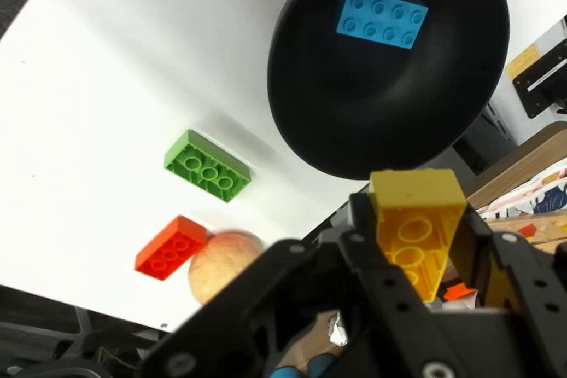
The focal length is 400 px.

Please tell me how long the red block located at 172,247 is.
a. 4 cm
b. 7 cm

b

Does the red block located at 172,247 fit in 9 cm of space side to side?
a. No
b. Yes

b

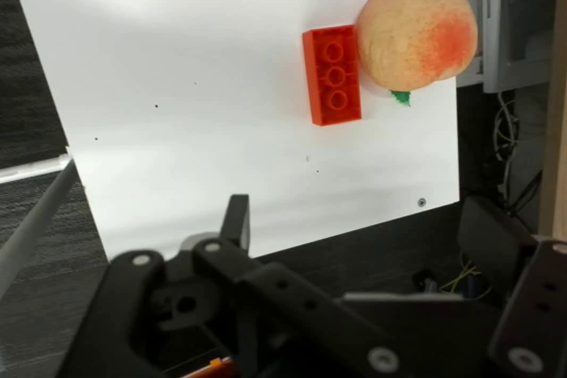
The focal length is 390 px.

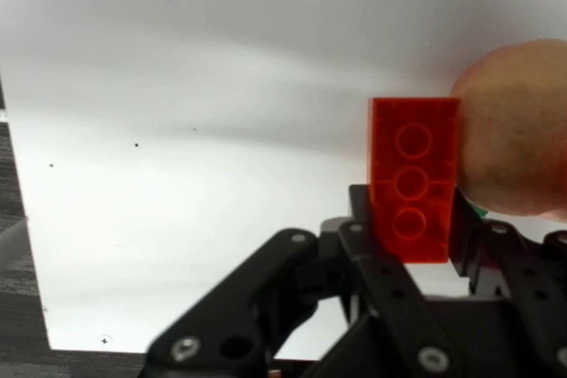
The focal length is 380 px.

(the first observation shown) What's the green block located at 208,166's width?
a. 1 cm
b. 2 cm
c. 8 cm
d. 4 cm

d

